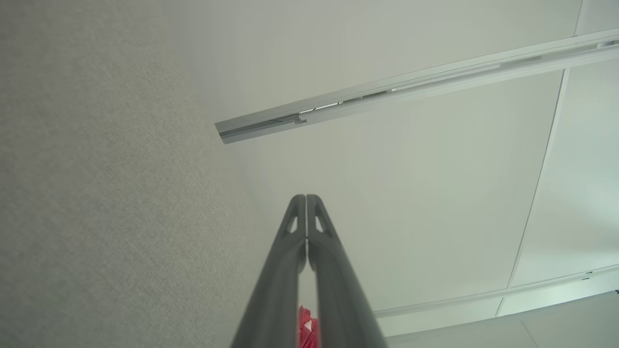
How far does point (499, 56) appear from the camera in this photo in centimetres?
59.6

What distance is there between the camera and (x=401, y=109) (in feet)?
2.257

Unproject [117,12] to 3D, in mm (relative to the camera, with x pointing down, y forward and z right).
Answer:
(-161, 209, -179)

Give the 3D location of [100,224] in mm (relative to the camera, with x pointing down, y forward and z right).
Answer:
(26, 151, -138)

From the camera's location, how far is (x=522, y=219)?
0.939 m

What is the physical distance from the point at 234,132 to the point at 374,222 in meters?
0.590

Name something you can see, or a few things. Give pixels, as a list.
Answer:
- garment (307, 328)

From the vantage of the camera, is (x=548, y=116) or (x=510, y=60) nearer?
(x=510, y=60)

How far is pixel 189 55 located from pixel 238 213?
442 millimetres

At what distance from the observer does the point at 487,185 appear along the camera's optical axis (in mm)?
831

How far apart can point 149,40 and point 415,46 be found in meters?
0.602

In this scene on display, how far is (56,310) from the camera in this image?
118 mm

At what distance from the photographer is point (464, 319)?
1295mm

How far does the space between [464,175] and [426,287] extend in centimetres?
61.8

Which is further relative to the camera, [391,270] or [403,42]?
[391,270]

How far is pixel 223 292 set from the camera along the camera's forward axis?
28.0cm

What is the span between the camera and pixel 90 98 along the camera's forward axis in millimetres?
164

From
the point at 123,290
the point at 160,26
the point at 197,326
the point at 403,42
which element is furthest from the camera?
the point at 403,42
